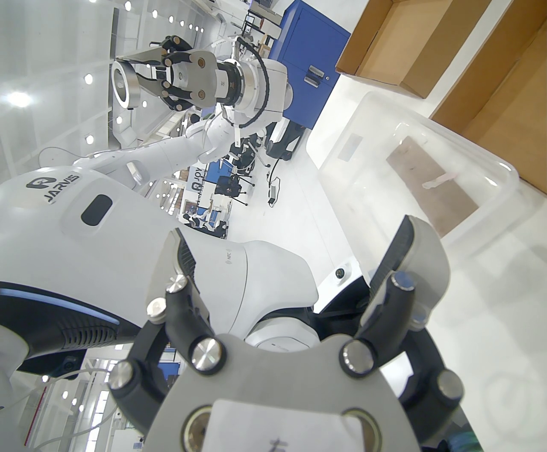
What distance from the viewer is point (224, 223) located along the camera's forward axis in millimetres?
4205

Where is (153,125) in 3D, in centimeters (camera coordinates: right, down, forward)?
(-369.0, -264.6, 573.0)

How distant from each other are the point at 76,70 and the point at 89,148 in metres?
1.514

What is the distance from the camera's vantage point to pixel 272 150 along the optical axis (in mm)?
2539

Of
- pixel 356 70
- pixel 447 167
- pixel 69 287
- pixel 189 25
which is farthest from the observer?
pixel 189 25

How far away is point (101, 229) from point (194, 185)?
4293 mm

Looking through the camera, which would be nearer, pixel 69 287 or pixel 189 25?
pixel 69 287

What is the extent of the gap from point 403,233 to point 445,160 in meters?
0.312

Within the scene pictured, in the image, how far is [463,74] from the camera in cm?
24.2

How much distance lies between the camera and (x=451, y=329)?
254mm

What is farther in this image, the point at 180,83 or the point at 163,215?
the point at 163,215

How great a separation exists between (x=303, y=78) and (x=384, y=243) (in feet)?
4.484

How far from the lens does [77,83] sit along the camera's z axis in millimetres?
3268

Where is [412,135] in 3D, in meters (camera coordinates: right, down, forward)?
(0.244, -0.149, 0.373)

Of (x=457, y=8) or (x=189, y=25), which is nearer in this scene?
(x=457, y=8)

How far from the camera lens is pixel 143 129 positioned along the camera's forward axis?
17.760ft

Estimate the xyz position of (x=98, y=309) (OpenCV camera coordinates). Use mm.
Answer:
(-245, 125, 254)

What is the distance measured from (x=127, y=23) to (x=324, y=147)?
5.891 meters

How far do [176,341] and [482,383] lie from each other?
1.101ft

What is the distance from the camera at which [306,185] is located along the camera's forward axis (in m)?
2.210

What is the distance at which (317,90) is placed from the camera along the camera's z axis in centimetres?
139.9

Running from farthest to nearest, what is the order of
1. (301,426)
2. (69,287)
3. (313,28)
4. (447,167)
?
(313,28), (447,167), (69,287), (301,426)

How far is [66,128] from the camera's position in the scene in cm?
335.5
